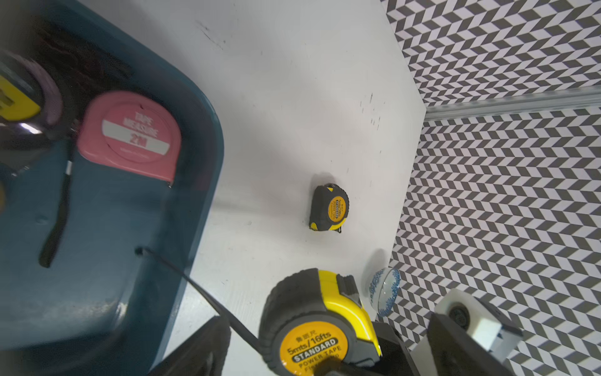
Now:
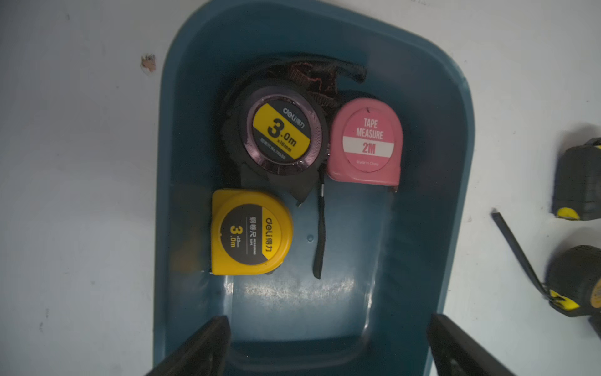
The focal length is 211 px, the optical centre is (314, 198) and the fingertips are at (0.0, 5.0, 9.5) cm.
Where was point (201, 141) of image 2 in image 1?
out of view
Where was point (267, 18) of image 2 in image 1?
out of view
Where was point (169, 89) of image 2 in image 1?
out of view
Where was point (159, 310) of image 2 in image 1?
out of view
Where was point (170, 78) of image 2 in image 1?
out of view
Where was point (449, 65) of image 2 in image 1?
[203, 99]
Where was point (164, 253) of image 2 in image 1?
out of view
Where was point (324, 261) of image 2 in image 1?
[61, 247]
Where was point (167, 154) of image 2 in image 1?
out of view
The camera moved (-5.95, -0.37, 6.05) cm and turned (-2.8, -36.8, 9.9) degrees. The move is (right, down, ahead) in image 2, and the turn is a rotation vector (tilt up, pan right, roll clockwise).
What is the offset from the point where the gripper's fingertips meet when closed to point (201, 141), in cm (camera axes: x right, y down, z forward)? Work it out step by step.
Same point in image 1: out of view, so can't triangulate
Depth ≈ 11.7 cm
Right of the camera ≈ -6.3 cm
Down from the camera ≈ -3.0 cm
Offset = (right, down, depth) − fingertips = (-6.3, -3.0, 11.7) − (0.0, 5.0, 9.5) = (-6.3, -8.0, 2.2) cm
Between the fingers? no
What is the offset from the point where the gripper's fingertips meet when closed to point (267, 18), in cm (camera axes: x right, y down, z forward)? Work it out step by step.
Same point in image 1: out of view, so can't triangulate
Depth ≈ 10.0 cm
Right of the camera ≈ -2.3 cm
Down from the camera ≈ -8.0 cm
Offset = (right, down, depth) − fingertips = (-2.3, -8.0, 10.0) − (0.0, 5.0, 9.5) = (-2.3, -13.0, 0.5) cm
Between the fingers? no
